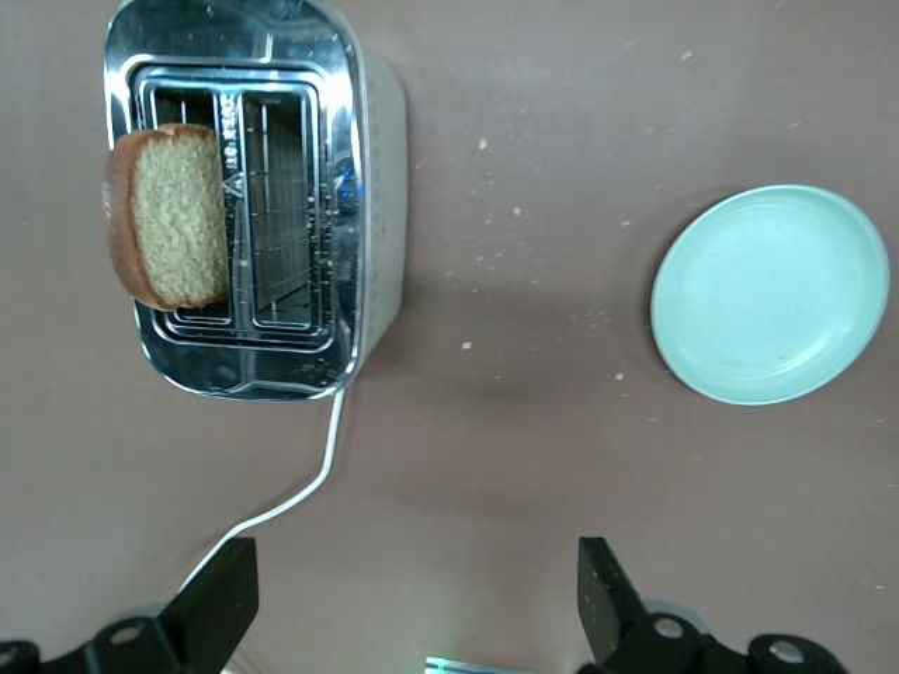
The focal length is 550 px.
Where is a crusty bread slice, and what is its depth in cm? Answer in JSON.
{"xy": [163, 204], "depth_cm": 30.1}
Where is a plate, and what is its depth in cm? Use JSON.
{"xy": [773, 287], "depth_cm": 49.1}
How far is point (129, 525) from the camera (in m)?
0.62
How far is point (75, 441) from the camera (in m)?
0.59
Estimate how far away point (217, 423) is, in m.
0.57
